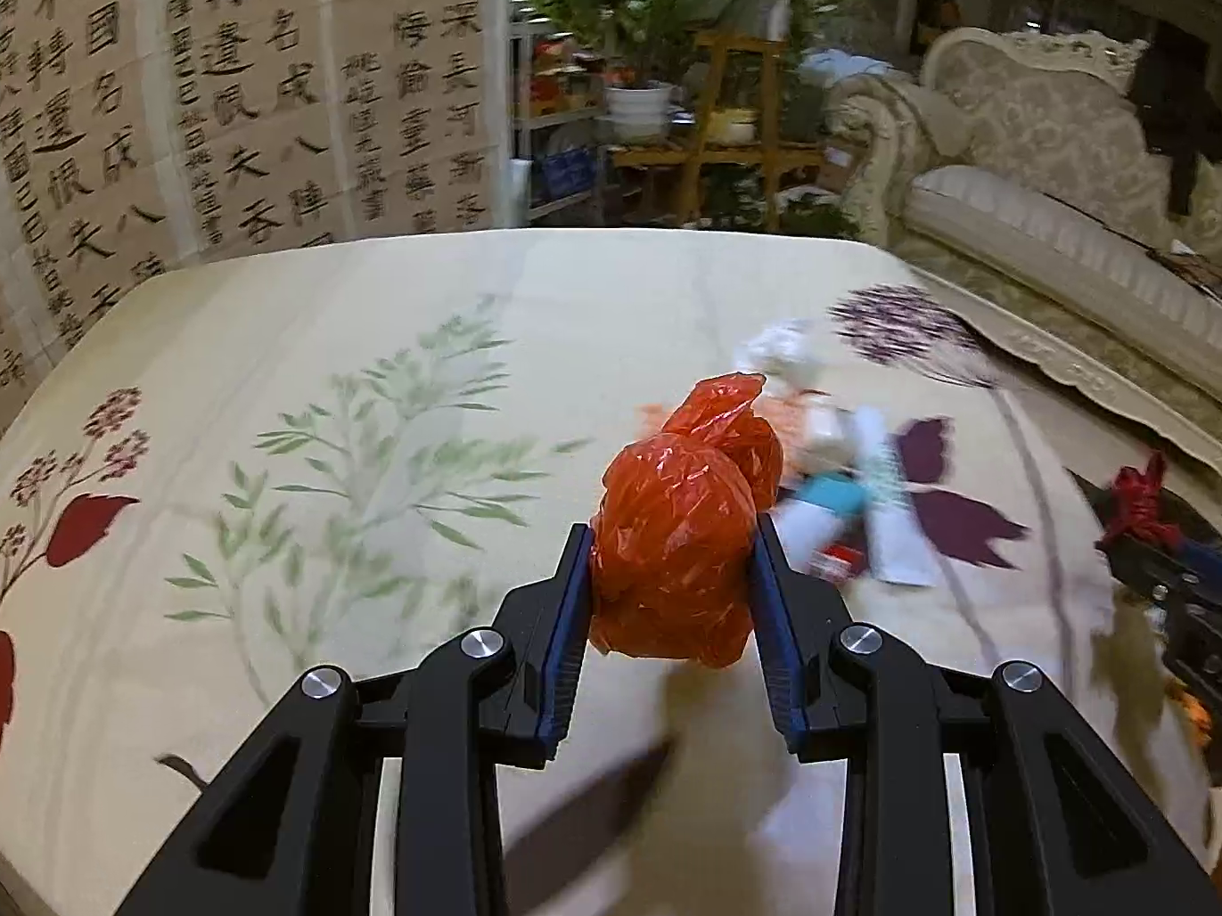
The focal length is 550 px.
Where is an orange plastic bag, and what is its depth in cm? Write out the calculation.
Location: (674, 522)
Endpoints: (602, 499), (753, 527)
Apparent size = √((753 - 602)² + (527 - 499)²) = 154 px
Real size ≈ 3.3 cm
Depth = focal length × real size / apparent size = 550 × 3.3 / 154 = 11.8 cm
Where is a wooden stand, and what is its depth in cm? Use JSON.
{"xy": [778, 156], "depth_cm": 119.1}
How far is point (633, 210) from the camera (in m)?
1.428
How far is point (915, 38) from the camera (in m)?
3.553
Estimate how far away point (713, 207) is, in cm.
135.4
